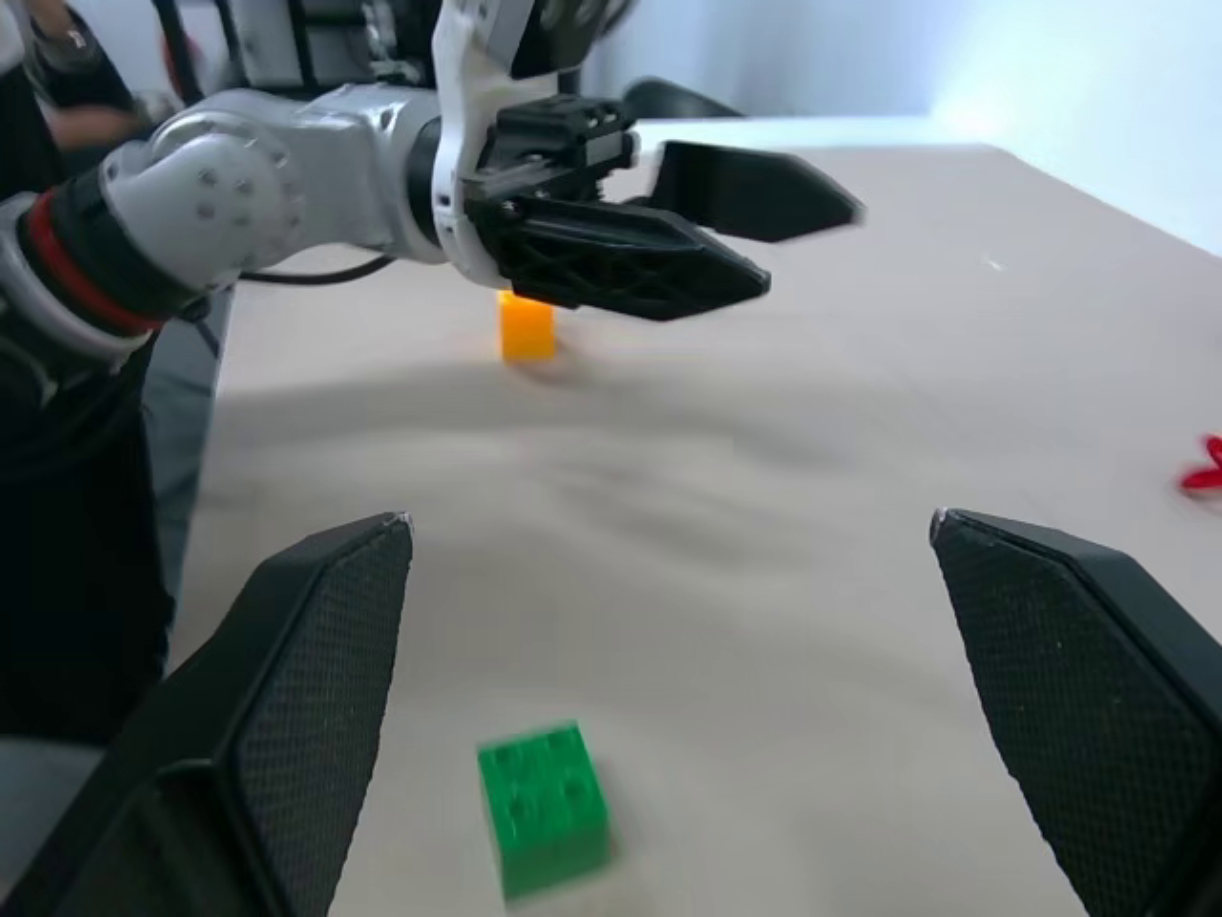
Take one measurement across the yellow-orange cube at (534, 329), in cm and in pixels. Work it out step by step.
Actual span ~ 3.2 cm
Opposite edges: (498, 331), (555, 328)
Apparent span = sqrt((555 - 498)**2 + (331 - 328)**2) = 57 px
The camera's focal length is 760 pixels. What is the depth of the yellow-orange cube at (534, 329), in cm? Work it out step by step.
Distance = focal length * actual span / apparent span = 760 * 3.2 / 57 = 42.7 cm
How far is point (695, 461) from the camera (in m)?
0.37
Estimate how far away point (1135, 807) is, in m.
0.07
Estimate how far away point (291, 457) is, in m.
0.36
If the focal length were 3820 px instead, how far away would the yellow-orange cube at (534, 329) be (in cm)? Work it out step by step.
Distance = focal length * actual span / apparent span = 3820 * 3.2 / 57 = 214.5 cm
